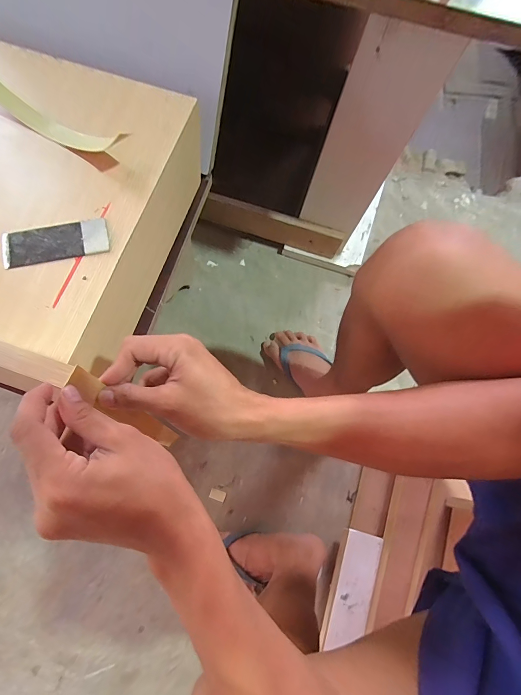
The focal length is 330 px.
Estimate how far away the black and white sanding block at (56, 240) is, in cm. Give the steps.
Endpoints: (1, 252), (108, 233)
True size ~ 10.7 cm
Apparent size = sqrt((108 - 1)**2 + (252 - 233)**2) = 109 px
Distance = focal length * true size / apparent size = 330 * 10.7 / 109 = 32.4 cm
